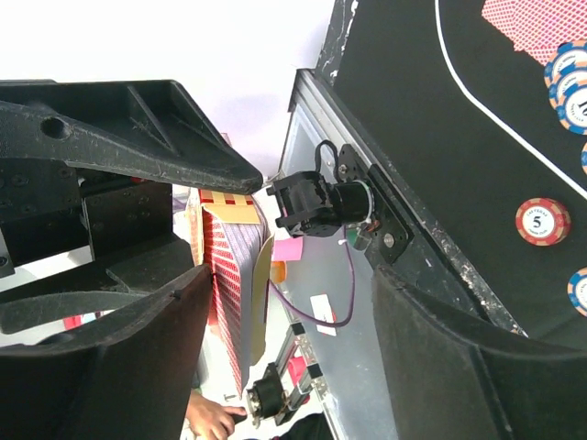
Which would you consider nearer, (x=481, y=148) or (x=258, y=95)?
(x=481, y=148)

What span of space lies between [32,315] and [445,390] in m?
0.191

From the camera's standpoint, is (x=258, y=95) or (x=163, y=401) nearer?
(x=163, y=401)

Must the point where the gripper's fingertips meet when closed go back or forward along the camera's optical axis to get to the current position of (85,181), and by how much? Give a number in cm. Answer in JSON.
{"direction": "forward", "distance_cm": 3.9}

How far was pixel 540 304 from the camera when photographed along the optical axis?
1.050 ft

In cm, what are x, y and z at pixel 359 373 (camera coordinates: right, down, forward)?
(12.1, 27.4, 65.5)

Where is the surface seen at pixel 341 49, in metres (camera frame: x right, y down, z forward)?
(0.074, -0.270, 0.555)

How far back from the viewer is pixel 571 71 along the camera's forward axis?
263mm

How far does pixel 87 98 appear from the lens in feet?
0.515

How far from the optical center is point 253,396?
105.5 cm

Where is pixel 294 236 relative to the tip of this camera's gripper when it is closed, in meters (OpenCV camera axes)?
(0.003, -0.003, 0.345)

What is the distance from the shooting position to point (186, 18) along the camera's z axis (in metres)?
0.550

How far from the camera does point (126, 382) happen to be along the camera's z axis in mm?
72

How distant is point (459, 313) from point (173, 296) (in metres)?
0.079

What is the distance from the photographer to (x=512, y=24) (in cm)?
30.5

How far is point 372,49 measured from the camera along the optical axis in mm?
487

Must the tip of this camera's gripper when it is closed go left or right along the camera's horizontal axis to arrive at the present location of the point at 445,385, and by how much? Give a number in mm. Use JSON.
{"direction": "right", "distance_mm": 33}

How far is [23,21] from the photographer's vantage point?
48.5cm

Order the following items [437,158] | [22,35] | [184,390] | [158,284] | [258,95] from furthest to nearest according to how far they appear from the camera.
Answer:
[258,95]
[22,35]
[437,158]
[158,284]
[184,390]

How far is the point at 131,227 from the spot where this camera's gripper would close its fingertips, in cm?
11.3

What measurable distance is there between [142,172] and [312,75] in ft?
1.936

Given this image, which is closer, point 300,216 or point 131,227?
point 131,227

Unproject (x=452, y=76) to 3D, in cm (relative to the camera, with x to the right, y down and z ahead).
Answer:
(16.6, -15.4, 37.3)

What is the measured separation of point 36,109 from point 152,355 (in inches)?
4.26

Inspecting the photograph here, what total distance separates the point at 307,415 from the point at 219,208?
113.3cm

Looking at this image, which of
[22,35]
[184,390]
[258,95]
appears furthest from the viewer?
[258,95]

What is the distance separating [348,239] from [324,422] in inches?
27.18
